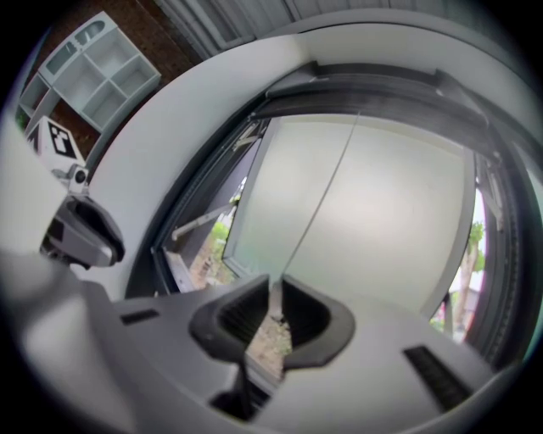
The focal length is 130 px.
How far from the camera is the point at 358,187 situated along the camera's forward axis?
0.351 m

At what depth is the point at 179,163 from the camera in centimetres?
37.4

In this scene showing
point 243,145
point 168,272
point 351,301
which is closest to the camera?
point 168,272

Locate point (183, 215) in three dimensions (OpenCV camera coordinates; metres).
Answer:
(-0.309, 0.008, 0.385)

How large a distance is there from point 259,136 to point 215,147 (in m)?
0.214

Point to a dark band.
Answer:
(382, 89)

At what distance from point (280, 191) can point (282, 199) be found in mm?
36

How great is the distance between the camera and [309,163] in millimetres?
448

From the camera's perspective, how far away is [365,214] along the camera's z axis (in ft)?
1.094

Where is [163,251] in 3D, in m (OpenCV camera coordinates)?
(-0.360, 0.124, 0.331)

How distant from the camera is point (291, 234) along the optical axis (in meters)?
0.453

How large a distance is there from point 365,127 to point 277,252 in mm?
563

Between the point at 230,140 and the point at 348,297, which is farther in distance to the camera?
the point at 230,140

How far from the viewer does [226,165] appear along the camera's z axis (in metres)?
0.473

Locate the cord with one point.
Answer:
[326,191]

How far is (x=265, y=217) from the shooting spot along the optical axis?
52.3cm

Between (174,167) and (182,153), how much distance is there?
5.9 cm

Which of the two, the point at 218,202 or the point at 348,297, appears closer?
the point at 348,297

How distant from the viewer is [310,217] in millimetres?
425
